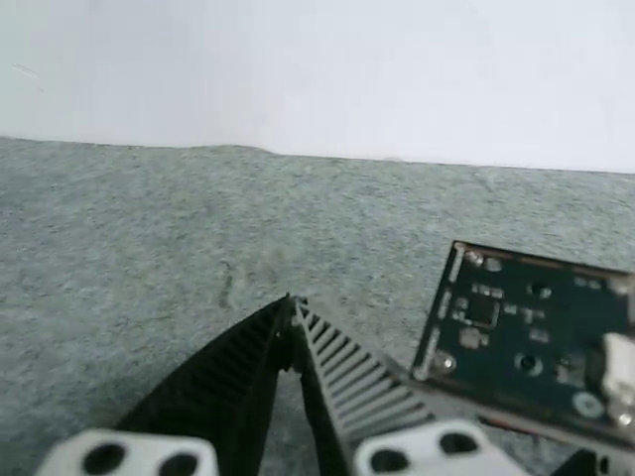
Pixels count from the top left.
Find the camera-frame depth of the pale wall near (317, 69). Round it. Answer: 16 inches.
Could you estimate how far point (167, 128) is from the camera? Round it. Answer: 18 inches.
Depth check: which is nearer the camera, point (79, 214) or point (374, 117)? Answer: Point (79, 214).
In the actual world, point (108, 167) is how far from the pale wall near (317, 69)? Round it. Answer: 8 inches.
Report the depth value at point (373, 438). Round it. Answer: 3 inches.
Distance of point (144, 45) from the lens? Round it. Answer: 16 inches.
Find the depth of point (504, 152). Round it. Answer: 17 inches.
